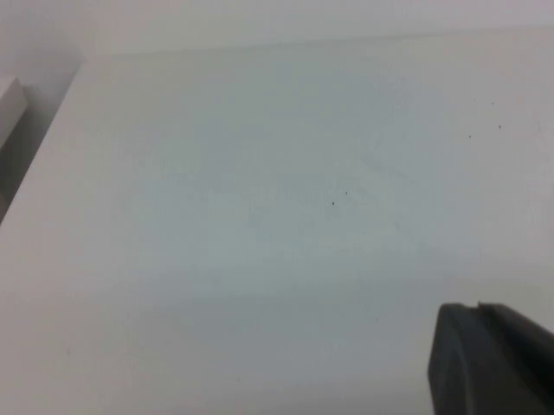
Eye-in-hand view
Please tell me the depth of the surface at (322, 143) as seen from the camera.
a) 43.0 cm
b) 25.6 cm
a) 43.0 cm
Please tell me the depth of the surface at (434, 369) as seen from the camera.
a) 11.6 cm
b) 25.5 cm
a) 11.6 cm
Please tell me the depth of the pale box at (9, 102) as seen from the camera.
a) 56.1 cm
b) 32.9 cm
a) 56.1 cm
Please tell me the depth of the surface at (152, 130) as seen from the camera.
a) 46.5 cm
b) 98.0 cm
a) 46.5 cm
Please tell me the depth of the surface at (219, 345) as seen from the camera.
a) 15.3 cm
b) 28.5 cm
b) 28.5 cm
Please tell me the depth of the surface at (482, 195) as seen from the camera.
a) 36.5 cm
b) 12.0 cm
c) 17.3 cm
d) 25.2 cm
a) 36.5 cm
